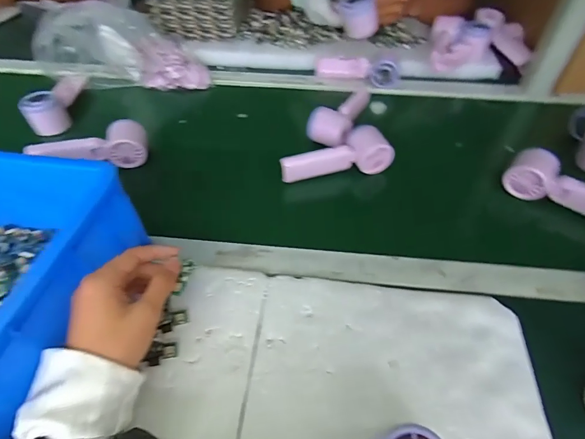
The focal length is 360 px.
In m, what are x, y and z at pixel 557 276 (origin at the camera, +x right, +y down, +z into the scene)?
(0.323, 0.070, 0.442)

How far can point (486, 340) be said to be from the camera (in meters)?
0.374

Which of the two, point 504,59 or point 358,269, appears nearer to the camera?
point 358,269

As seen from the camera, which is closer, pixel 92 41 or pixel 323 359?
pixel 323 359

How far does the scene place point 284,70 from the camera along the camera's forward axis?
76.3 centimetres

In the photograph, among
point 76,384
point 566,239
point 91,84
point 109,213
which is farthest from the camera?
point 91,84

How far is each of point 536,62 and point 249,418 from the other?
0.744 m

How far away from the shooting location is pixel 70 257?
0.310 m

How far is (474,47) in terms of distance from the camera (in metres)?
0.694

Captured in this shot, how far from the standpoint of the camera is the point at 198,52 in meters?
0.752

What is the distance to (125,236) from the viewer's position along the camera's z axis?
396mm

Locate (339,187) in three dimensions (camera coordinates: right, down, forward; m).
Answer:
(0.075, -0.052, 0.585)

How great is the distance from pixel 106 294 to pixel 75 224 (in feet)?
0.222

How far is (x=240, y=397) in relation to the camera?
338 mm

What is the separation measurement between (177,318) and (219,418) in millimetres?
107

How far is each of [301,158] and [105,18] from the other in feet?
1.557

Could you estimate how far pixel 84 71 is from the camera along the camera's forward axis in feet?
2.326

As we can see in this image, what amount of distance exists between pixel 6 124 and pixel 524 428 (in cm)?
130.5

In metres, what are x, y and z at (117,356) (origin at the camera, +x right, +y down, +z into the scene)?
(-0.136, 0.107, 0.283)

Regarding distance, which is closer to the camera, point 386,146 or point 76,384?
point 76,384

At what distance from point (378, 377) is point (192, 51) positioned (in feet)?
2.314

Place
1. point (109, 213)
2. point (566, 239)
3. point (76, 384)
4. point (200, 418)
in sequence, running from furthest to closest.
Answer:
point (566, 239), point (109, 213), point (200, 418), point (76, 384)

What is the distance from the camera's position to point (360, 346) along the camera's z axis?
1.210 feet
